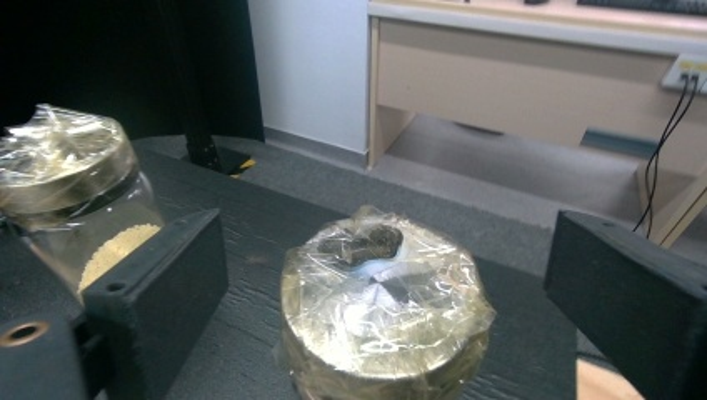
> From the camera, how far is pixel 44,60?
1.036 m
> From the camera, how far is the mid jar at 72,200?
0.271 m
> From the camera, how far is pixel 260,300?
0.524 m
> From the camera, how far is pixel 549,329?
0.482 m
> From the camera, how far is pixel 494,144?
2.031 m
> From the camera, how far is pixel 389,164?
1.884 m
